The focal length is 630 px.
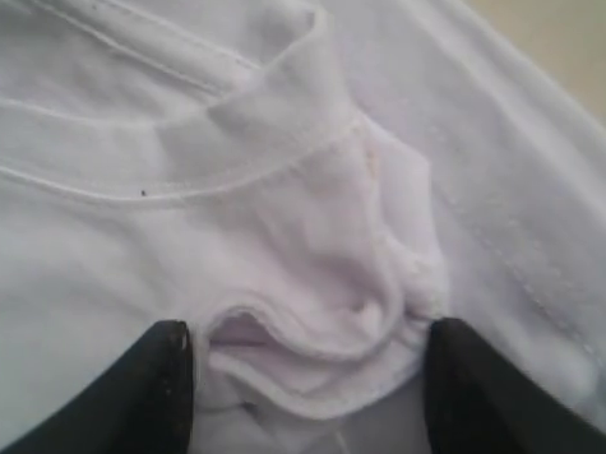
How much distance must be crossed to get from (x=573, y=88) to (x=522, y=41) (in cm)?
1.3

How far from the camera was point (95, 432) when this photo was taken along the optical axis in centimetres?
8.0

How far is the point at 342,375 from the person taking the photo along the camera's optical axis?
0.12 meters

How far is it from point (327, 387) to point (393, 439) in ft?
0.05

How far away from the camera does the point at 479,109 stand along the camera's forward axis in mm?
117

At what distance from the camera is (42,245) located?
0.442ft

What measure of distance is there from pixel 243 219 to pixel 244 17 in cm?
4.2

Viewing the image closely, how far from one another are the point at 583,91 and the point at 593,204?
0.02 meters

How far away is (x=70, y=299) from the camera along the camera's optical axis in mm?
133

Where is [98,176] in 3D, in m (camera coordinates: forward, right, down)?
(0.131, -0.043, -0.011)

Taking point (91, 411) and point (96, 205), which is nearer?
point (91, 411)

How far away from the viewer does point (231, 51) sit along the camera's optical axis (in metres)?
0.13

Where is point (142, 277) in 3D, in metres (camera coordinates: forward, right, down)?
(0.130, -0.033, 0.010)

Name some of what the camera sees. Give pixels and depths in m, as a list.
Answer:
- bunched hem [320, 338]: 0.119 m

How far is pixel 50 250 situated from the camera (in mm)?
134

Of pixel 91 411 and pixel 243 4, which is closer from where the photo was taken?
pixel 91 411

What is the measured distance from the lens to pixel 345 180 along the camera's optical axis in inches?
4.72
